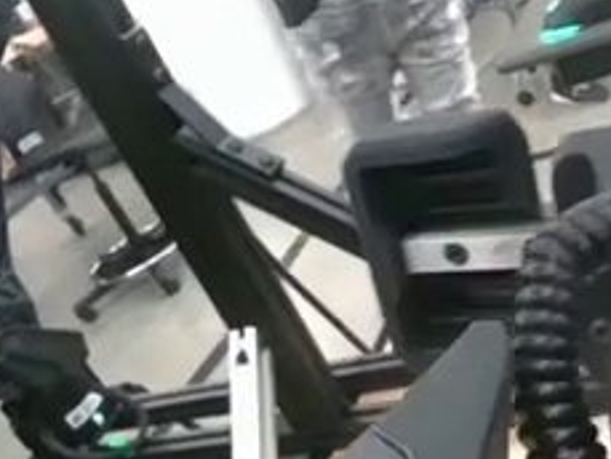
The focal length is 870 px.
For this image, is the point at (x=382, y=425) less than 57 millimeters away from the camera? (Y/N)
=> N
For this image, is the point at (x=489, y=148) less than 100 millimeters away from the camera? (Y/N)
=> N
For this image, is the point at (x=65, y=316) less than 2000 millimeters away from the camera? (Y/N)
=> N
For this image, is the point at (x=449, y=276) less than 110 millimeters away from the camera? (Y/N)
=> N
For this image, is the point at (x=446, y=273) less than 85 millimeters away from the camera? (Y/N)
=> N
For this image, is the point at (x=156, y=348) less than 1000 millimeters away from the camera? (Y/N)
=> N
